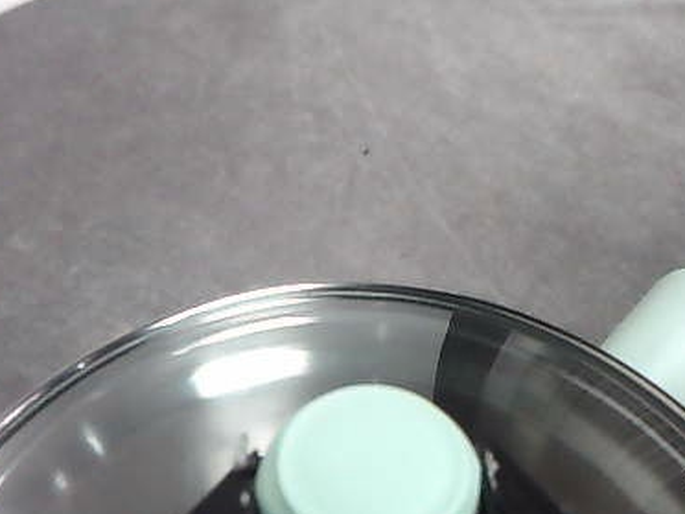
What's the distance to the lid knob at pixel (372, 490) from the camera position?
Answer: Maybe 10.5 cm.
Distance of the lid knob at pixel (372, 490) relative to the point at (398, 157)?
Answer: Roughly 38.6 cm in a straight line.
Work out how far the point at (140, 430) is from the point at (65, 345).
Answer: That's roughly 20.5 cm.
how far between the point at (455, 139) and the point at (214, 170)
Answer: roughly 14.3 cm
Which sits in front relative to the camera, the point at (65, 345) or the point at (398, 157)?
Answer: The point at (65, 345) is closer to the camera.
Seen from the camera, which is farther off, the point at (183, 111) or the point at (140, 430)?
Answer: That's the point at (183, 111).
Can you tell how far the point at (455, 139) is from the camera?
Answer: It's roughly 49.5 cm from the lens.
